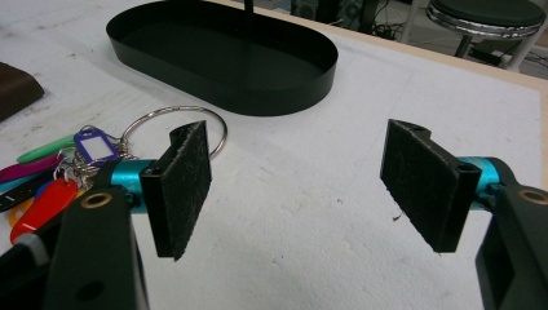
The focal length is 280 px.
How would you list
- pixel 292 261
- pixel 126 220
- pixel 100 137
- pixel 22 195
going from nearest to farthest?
pixel 126 220, pixel 292 261, pixel 22 195, pixel 100 137

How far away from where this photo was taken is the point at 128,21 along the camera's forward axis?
1.236 feet

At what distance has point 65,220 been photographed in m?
0.064

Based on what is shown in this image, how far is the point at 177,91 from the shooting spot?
0.958 ft

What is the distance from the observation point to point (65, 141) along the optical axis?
229 mm

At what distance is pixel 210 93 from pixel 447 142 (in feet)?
0.717

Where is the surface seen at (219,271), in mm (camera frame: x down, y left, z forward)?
(68, 32, 163)

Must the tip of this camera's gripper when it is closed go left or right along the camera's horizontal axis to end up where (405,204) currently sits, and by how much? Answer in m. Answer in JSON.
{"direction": "right", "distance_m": 0.034}

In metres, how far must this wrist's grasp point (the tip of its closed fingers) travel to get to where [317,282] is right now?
0.083

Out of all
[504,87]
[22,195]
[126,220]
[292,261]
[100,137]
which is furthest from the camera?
[504,87]

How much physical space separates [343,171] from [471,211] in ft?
0.299

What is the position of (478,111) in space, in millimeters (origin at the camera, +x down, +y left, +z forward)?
(-42, -202, 275)

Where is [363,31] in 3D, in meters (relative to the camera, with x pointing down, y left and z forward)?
(-0.753, -0.550, 1.711)

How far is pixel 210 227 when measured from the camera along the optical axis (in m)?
0.183

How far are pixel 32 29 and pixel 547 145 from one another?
0.627 m

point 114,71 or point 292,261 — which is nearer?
point 292,261

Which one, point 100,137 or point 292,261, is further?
point 100,137

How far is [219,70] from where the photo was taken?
0.322 metres

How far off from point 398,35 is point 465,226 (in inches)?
78.25

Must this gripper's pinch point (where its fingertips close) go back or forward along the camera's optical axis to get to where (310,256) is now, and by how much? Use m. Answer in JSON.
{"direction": "forward", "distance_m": 0.058}

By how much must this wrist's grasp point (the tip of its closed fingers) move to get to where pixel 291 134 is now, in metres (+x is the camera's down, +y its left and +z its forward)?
(-0.024, -0.007, 0.134)

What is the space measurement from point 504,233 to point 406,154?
35 mm

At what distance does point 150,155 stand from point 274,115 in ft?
0.372

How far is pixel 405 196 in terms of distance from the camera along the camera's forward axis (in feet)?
0.303

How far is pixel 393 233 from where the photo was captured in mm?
182

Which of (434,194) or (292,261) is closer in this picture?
(434,194)

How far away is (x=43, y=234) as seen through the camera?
0.067 metres
